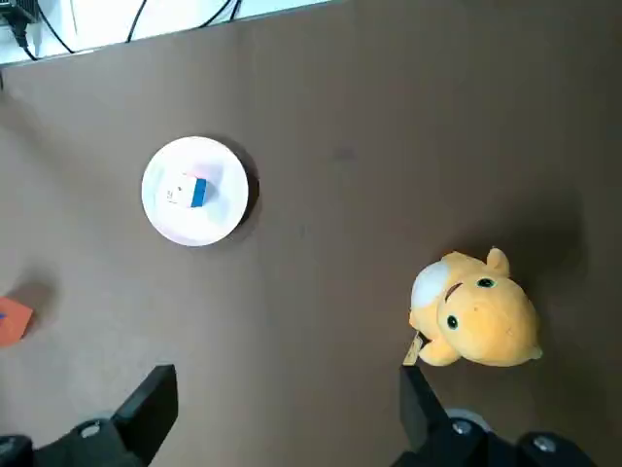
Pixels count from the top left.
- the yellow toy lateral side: Right.
